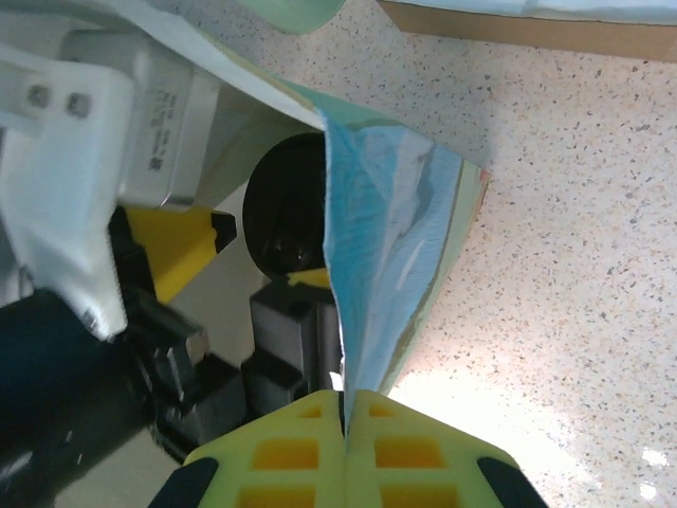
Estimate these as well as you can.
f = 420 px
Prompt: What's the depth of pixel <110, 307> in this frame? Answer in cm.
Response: 11.6 centimeters.

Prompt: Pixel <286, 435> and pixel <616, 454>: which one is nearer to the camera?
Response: Pixel <286, 435>.

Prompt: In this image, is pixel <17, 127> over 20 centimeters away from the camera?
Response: No.

